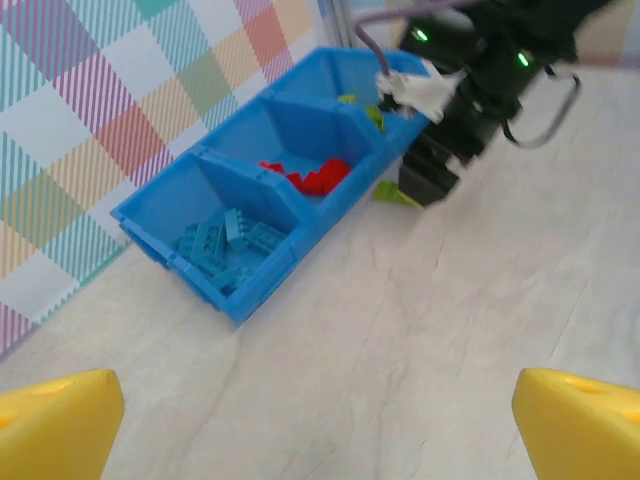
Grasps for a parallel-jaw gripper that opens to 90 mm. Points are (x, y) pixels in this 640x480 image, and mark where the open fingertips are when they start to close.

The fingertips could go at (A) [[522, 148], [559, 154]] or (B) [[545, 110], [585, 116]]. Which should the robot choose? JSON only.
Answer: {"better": "B", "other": "misses"}

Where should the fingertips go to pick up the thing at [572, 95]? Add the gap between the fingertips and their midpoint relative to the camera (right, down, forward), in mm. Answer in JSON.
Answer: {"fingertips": [[553, 113], [575, 116]], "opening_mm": 27, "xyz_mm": [361, -182, 561]}

